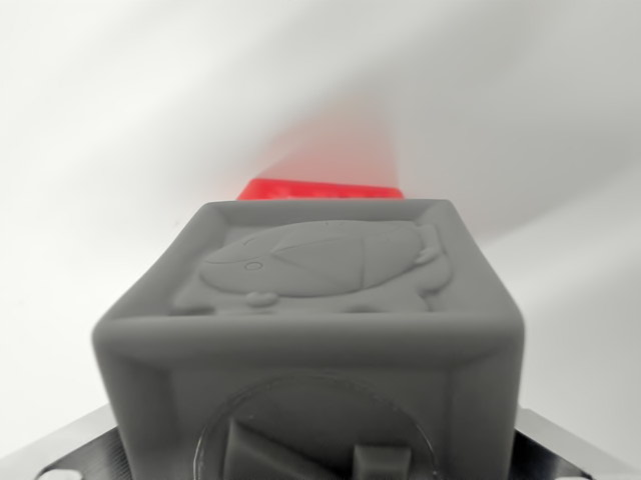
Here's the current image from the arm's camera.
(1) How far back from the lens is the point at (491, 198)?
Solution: Approximately 183 mm
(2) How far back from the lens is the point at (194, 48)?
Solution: Approximately 169 mm
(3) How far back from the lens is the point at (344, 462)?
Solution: Approximately 80 mm
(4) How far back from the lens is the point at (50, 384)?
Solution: Approximately 207 mm
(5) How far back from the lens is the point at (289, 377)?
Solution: Approximately 74 mm
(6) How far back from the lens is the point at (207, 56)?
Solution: Approximately 170 mm
